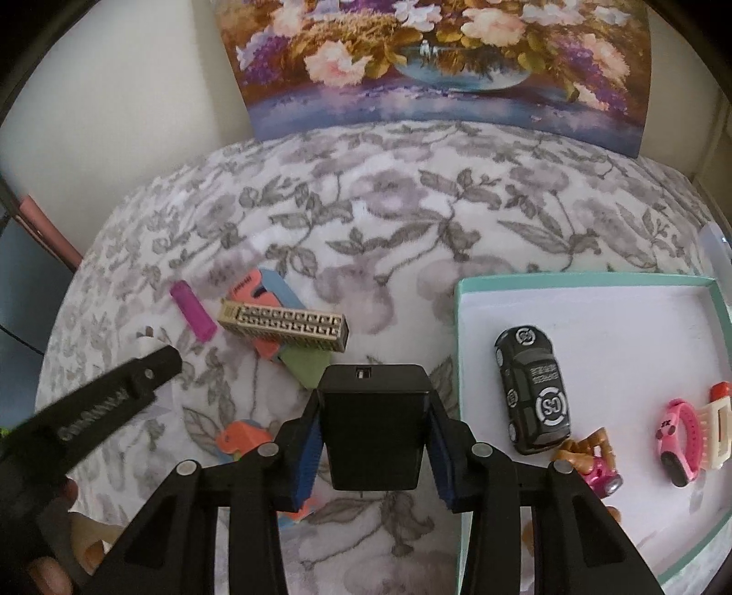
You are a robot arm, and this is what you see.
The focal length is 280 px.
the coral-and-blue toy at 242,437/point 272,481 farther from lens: The coral-and-blue toy at 242,437
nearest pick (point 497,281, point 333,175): Point 497,281
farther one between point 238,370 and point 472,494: Point 238,370
